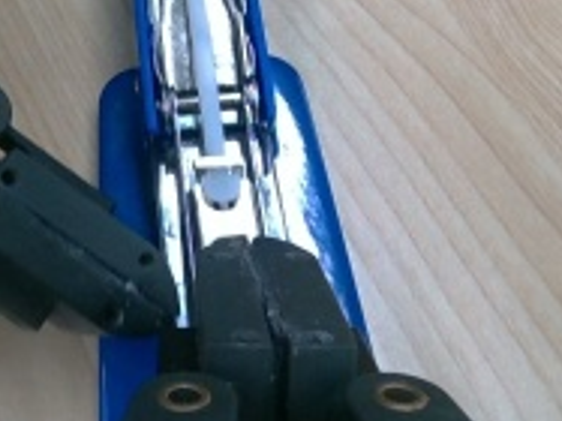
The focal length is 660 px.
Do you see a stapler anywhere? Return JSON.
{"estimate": true}

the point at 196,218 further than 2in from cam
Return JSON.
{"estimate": true}

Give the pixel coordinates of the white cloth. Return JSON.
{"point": null}

